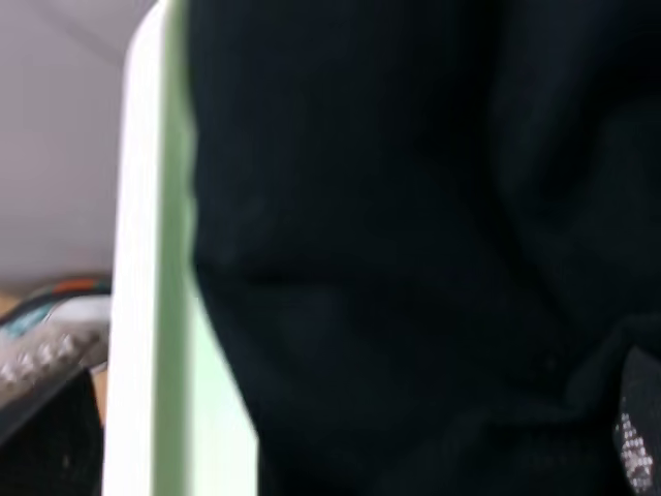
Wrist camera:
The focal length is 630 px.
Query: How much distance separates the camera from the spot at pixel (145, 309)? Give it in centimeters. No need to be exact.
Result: 25 centimeters, roughly.
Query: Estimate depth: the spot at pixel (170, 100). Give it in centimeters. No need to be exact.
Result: It's about 29 centimeters away.
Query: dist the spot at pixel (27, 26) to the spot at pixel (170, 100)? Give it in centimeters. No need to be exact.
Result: 15 centimeters
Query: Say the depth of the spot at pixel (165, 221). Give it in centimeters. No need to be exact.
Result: That's 26 centimeters.
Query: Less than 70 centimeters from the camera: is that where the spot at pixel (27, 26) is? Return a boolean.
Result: true
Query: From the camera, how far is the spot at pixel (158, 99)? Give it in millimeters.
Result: It's about 290 millimeters away.
